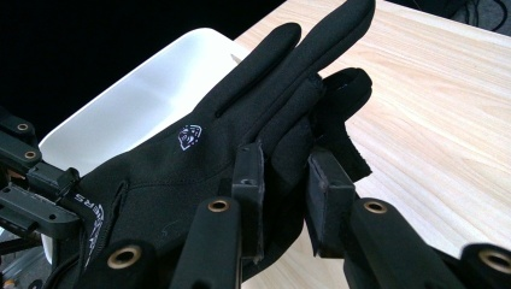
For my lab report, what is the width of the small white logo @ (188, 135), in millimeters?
11 millimeters
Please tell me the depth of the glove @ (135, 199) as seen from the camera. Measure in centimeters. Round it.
11 centimeters
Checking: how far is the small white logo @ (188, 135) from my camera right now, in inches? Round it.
5 inches
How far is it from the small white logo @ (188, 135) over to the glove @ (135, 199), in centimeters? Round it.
4 centimeters
